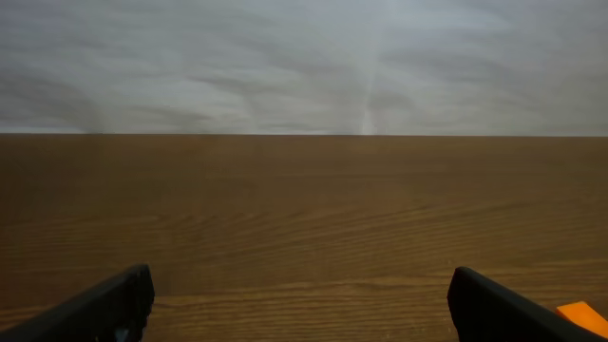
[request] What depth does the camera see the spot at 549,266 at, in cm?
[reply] Looks like 35.6cm.
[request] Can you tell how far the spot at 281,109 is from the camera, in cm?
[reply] Looks like 62.2cm.
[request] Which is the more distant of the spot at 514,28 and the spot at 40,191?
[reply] The farther one is the spot at 514,28.
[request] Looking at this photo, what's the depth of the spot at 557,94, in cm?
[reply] Its depth is about 69.9cm.
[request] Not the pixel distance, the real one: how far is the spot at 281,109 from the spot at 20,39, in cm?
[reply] That's roughly 44.2cm.
